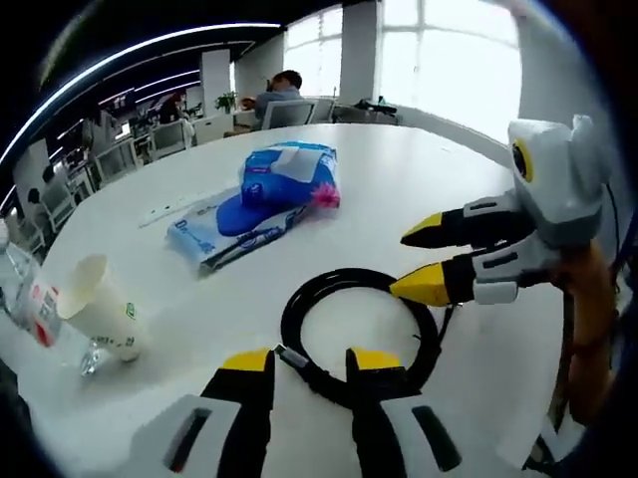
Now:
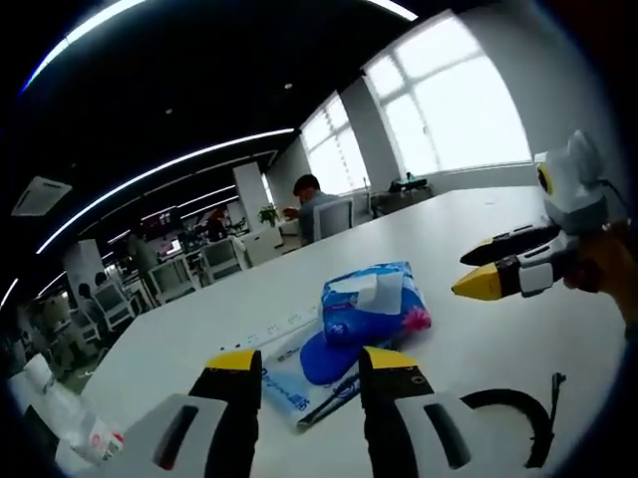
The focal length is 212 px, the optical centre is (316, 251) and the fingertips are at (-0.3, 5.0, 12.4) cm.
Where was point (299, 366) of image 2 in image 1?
[214, 220]
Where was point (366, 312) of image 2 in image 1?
[280, 175]
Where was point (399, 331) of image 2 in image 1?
[307, 202]
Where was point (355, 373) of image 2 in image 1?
[260, 229]
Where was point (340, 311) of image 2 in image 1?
[259, 173]
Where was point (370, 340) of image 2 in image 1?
[281, 206]
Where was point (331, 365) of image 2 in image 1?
[241, 220]
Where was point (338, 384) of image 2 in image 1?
[242, 235]
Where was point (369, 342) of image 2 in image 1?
[279, 206]
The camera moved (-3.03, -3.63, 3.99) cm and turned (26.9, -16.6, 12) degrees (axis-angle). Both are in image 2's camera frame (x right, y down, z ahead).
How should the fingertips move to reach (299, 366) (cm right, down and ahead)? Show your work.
Match in image 1: (214, 220)
Lens distortion: too large to triangulate
Depth by eye ≈ 23.5 cm
Right of the camera ≈ -2.1 cm
Down from the camera ≈ 14.4 cm
Offset = (right, down, depth) - fingertips = (-2.1, 14.4, 23.5) - (-0.3, 5.0, 12.4) = (-1.8, 9.4, 11.1) cm
Would the fingertips close on that exact spot? no
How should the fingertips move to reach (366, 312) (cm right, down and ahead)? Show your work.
Match in image 1: (280, 175)
Lens distortion: too large to triangulate
Depth by eye ≈ 23.5 cm
Right of the camera ≈ 5.8 cm
Down from the camera ≈ 7.1 cm
Offset = (right, down, depth) - fingertips = (5.8, 7.1, 23.5) - (-0.3, 5.0, 12.4) = (6.1, 2.1, 11.1) cm
Would the fingertips close on that exact spot? no
